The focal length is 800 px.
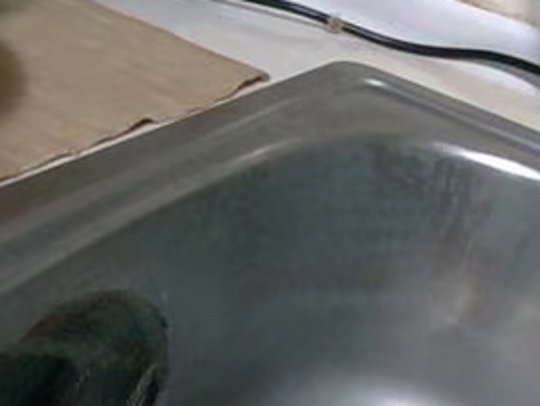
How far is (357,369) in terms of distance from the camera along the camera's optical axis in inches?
17.21

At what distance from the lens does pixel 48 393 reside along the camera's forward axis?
0.073 metres

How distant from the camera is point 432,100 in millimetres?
424

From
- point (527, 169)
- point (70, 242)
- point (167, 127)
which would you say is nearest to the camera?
point (70, 242)

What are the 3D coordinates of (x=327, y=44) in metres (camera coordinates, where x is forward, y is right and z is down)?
(0.481, 0.036, -0.094)

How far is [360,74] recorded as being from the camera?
1.438ft

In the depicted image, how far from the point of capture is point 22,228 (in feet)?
0.856

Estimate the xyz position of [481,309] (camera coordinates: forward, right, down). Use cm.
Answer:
(41.3, 11.4, 5.7)

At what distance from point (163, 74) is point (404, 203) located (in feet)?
0.436

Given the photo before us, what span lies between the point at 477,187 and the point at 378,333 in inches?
3.93

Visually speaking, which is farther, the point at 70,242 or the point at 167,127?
the point at 167,127

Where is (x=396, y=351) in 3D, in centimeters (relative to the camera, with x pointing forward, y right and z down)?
(43.4, 7.2, 8.3)

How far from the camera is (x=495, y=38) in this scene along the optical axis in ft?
1.558

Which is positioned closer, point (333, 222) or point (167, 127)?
point (167, 127)

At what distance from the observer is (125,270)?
0.961 feet

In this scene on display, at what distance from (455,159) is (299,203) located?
82 millimetres

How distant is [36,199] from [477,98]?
269 millimetres

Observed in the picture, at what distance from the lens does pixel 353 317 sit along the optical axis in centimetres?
42.4

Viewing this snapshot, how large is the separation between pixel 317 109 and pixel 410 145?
4.9cm

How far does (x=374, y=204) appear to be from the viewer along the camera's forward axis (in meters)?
0.392

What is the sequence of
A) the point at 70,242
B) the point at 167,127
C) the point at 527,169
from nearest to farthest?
the point at 70,242
the point at 167,127
the point at 527,169

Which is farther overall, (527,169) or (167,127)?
(527,169)
